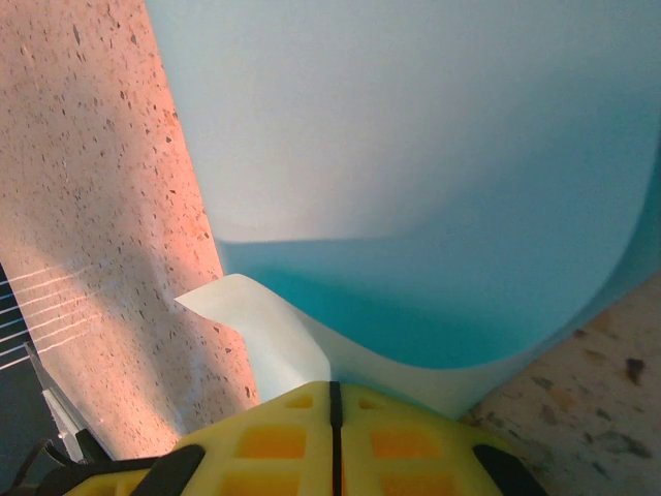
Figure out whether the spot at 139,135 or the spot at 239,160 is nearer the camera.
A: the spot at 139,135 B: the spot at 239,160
B
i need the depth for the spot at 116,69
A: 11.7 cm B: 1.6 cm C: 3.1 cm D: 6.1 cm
A
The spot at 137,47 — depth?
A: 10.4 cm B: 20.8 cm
A
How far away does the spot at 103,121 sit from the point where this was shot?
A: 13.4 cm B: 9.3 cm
A
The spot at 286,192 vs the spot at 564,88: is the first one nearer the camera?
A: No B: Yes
A
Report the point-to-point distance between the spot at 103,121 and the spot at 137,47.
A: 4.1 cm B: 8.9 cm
A
